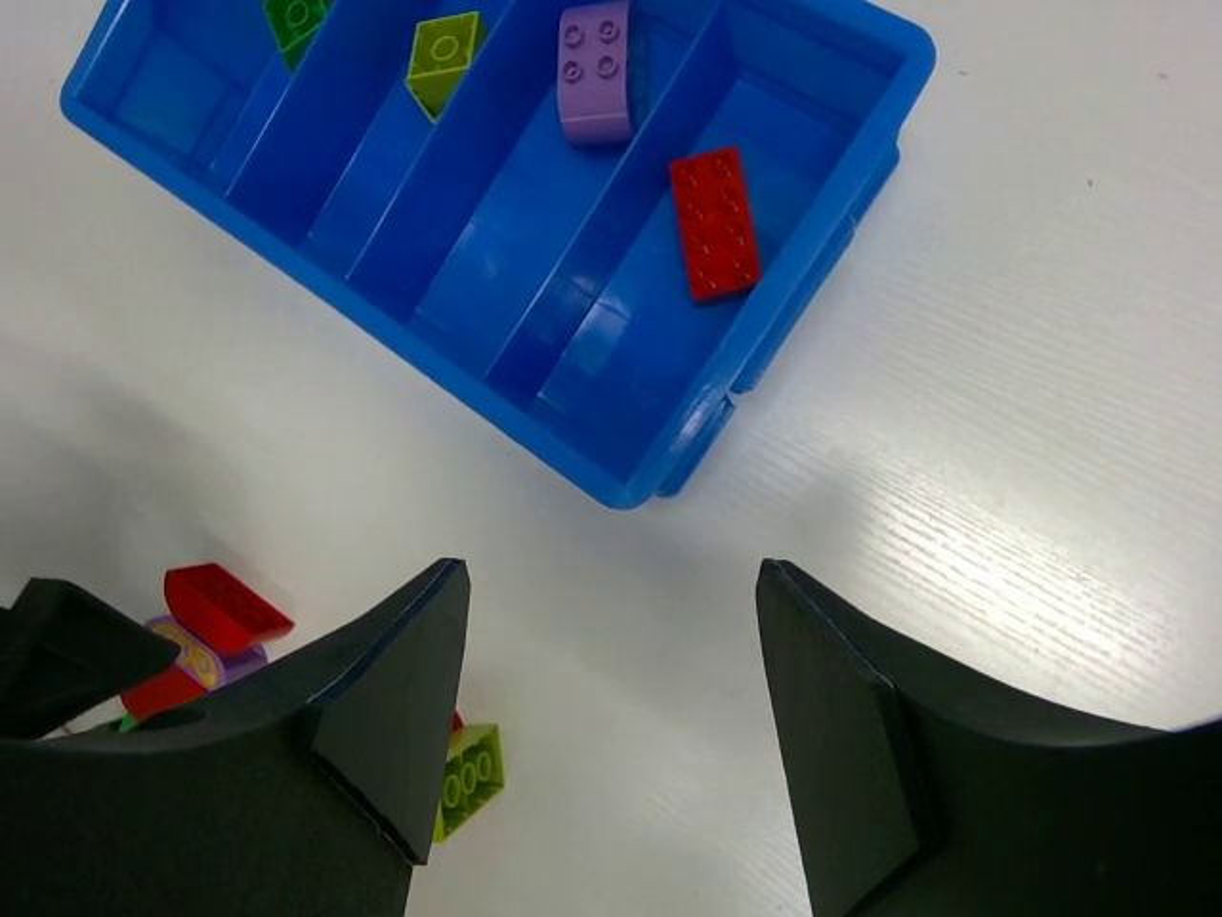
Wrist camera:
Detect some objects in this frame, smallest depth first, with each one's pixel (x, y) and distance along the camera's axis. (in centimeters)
1. purple toy brick: [592, 77], 32.7 cm
2. red toy brick: [715, 224], 33.0 cm
3. green toy brick: [443, 50], 34.5 cm
4. blue plastic bin: [539, 279], 37.2 cm
5. red toy brick: [222, 612], 38.3 cm

